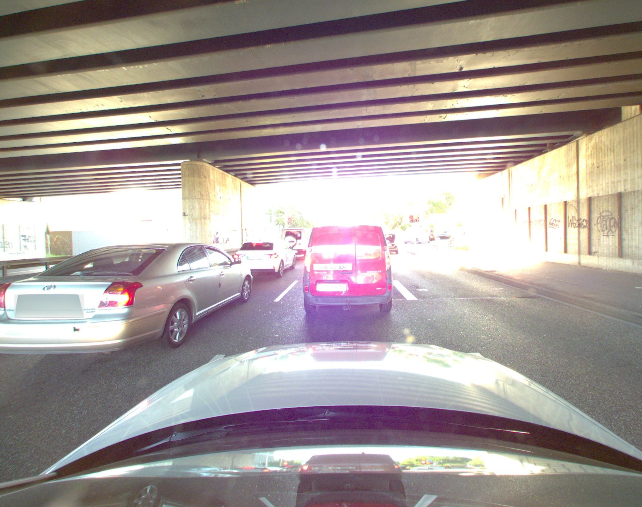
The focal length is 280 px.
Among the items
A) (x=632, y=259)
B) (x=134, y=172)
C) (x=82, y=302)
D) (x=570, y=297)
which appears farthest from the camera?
(x=134, y=172)

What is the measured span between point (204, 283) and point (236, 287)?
1.38m

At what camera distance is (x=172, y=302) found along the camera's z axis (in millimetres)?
3969

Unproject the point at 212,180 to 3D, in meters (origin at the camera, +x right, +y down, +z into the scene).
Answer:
(-5.08, -3.45, 13.51)

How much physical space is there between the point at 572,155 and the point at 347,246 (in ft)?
34.3

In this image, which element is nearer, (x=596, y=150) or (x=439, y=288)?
(x=439, y=288)

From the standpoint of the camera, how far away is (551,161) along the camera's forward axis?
34.4ft

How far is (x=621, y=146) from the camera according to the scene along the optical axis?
759 cm

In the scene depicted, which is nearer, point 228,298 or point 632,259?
point 228,298

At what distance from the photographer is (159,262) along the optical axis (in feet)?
13.3

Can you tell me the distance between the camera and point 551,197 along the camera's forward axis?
34.9ft

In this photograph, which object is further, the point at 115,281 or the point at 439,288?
the point at 439,288

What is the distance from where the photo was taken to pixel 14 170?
53.0ft

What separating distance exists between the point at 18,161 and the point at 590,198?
26.5 metres

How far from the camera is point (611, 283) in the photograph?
251 inches

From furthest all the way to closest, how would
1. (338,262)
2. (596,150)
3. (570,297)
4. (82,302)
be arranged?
1. (596,150)
2. (570,297)
3. (338,262)
4. (82,302)

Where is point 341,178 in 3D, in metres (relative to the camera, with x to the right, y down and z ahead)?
(1.48, -5.13, 18.86)

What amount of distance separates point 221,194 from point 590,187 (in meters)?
15.5

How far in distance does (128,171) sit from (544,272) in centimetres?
1975

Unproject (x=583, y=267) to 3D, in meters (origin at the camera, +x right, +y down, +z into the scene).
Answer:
(9.06, 0.49, 8.89)

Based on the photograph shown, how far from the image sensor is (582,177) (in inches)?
359

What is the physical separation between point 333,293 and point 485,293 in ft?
14.1

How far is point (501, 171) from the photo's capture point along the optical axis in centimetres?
1421
